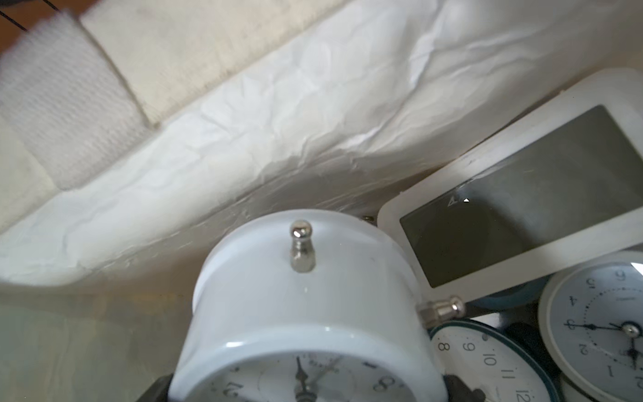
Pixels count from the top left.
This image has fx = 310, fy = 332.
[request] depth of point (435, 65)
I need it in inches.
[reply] 3.7 in
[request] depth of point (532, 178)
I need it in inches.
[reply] 6.4 in
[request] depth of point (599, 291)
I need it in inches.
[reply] 6.5 in
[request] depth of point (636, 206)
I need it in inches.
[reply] 5.6 in
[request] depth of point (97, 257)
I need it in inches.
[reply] 4.4 in
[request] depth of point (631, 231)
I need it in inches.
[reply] 5.6 in
